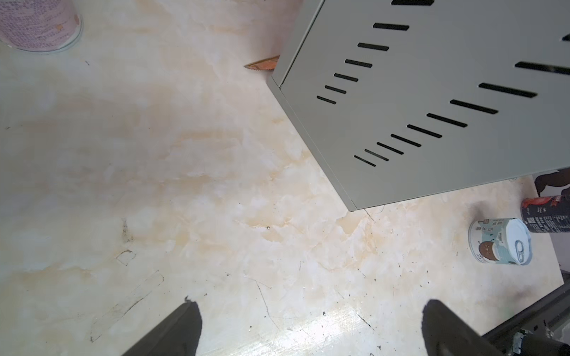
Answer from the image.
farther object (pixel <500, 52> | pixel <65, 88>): Pixel <65, 88>
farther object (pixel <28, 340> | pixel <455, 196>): Pixel <455, 196>
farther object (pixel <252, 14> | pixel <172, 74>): Pixel <252, 14>
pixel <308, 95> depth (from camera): 28 centimeters
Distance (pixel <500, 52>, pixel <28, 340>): 40 centimeters
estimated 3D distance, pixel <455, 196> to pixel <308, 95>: 35 centimeters
